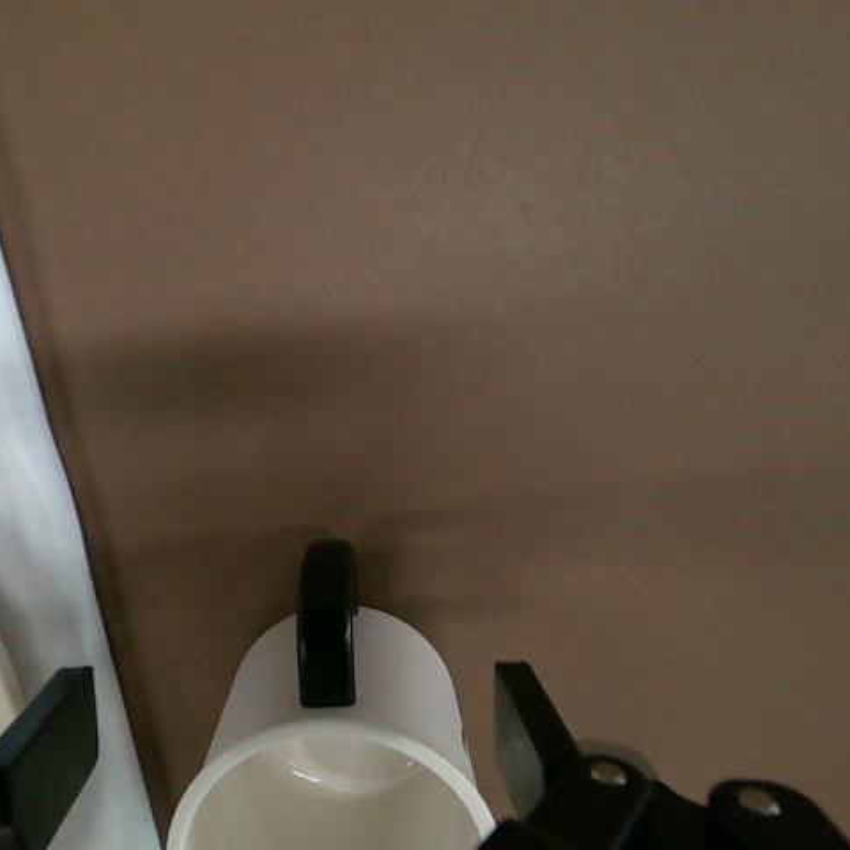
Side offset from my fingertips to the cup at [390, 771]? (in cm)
3.1 cm right.
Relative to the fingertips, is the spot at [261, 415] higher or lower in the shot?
Higher.
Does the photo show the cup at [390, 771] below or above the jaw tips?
Below.
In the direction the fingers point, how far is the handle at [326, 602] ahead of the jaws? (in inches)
1.3 in.
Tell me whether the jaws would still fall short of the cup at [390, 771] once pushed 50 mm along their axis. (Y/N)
Y.
